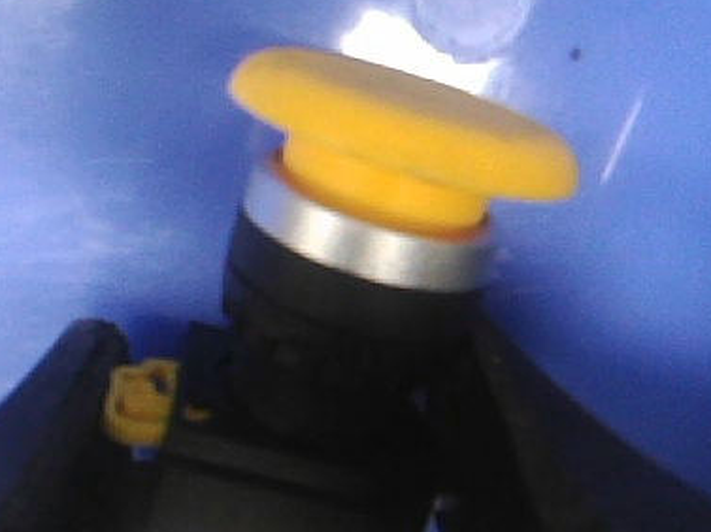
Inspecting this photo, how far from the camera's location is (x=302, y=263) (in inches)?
3.96

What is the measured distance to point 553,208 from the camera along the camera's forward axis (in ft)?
0.42

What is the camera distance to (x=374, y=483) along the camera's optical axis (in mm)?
106

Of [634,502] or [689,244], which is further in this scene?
[689,244]

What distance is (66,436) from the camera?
94 millimetres

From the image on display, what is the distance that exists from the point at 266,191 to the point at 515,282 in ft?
0.14

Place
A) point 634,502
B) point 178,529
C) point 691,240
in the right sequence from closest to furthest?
point 634,502 → point 178,529 → point 691,240

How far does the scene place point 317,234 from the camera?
100mm

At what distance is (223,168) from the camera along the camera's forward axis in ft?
0.40

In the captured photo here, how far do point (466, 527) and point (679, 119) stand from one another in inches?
2.39

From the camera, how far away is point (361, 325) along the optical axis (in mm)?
101

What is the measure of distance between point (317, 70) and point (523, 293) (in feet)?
0.16

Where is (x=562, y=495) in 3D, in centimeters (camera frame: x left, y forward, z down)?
(-1.8, 8.6, 2.0)

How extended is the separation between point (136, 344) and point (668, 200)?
0.08m

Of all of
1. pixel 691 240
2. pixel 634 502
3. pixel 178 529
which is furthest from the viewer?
pixel 691 240

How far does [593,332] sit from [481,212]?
1.38 inches

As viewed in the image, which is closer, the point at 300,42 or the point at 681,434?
the point at 300,42

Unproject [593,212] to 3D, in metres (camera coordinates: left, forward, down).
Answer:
(-0.032, 0.130, -0.008)

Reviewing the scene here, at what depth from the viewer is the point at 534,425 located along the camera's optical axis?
0.10 meters

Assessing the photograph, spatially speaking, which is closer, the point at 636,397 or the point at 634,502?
the point at 634,502

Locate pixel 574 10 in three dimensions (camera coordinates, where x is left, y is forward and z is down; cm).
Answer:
(-2.9, 12.2, -3.4)

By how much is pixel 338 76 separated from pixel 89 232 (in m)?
0.04

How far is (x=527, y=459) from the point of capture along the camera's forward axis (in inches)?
3.67
